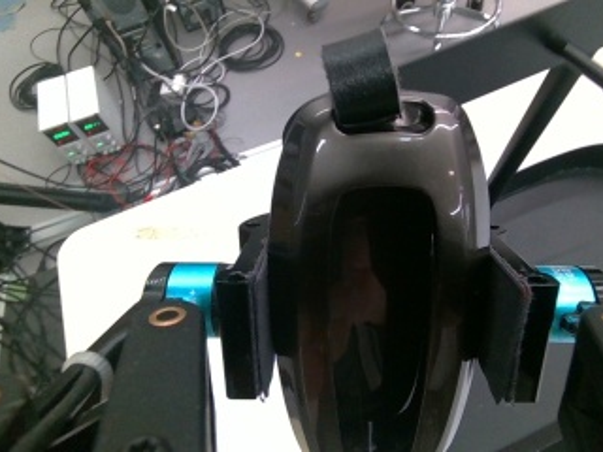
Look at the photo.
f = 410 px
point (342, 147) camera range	7.4 cm
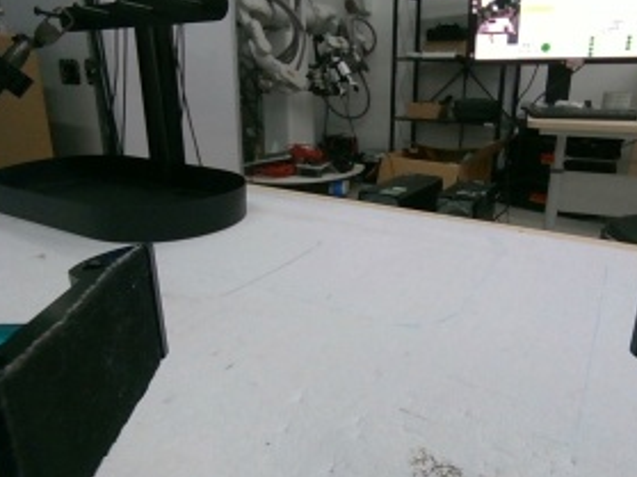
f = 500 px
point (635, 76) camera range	239.5 cm
